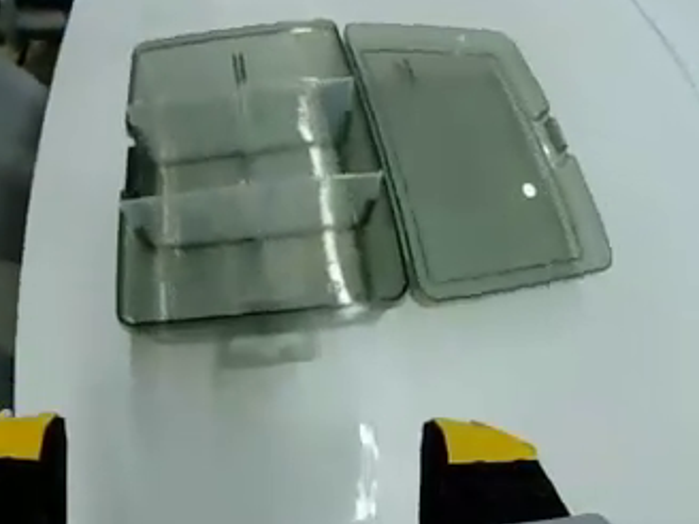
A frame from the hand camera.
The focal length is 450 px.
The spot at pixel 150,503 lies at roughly 17.0 centimetres from the camera.
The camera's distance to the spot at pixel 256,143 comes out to 23.8 centimetres.
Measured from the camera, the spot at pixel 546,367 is 21.5 centimetres away.
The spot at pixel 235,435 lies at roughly 18.8 centimetres from the camera.
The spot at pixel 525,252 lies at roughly 20.9 centimetres from the camera.
